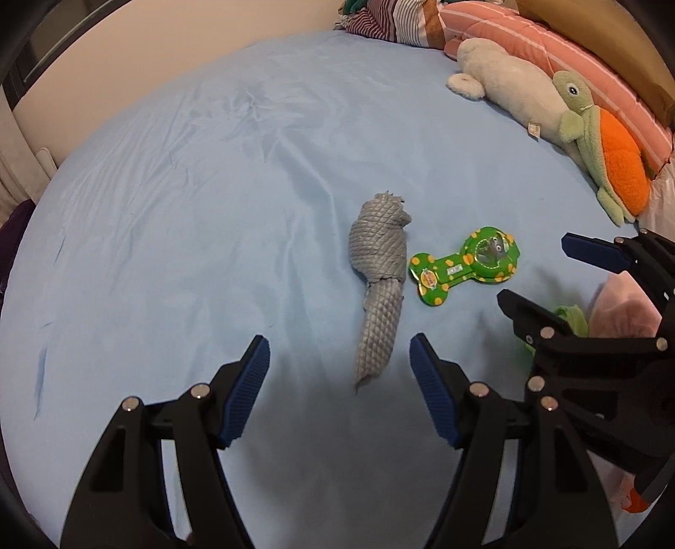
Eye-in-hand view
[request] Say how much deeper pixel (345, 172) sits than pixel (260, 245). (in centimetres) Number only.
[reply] 2.9
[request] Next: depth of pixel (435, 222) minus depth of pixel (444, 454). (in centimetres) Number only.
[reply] 7.4
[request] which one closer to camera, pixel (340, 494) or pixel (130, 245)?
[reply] pixel (340, 494)
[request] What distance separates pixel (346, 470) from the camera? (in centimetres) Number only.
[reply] 11.8
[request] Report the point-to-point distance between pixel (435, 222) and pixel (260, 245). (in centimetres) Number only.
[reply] 13.7
